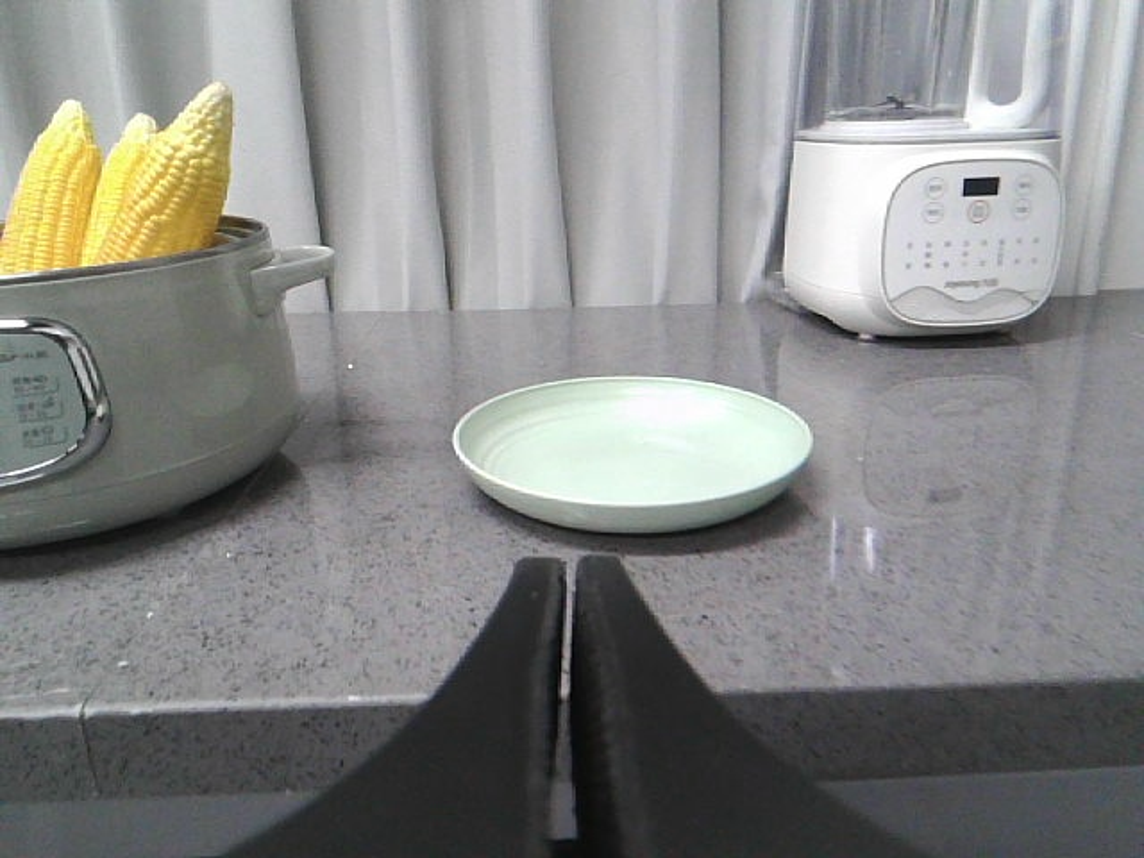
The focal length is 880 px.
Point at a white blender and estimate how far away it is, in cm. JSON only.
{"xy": [926, 204], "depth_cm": 69.3}
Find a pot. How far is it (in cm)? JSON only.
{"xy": [149, 383], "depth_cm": 40.9}
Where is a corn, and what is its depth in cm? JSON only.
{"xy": [49, 210], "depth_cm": 52.3}
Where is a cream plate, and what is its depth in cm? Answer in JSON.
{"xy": [621, 454], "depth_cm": 51.2}
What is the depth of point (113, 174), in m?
0.537
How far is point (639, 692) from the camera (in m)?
0.083
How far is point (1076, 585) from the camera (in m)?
0.383
